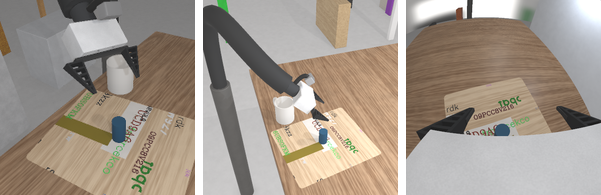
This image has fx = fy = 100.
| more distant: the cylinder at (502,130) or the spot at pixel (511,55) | the spot at pixel (511,55) |
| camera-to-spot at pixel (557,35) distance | 0.546 m |
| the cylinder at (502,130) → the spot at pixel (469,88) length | 0.174 m |
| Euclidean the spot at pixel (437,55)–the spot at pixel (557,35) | 0.750 m |
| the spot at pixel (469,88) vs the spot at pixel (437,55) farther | the spot at pixel (437,55) |
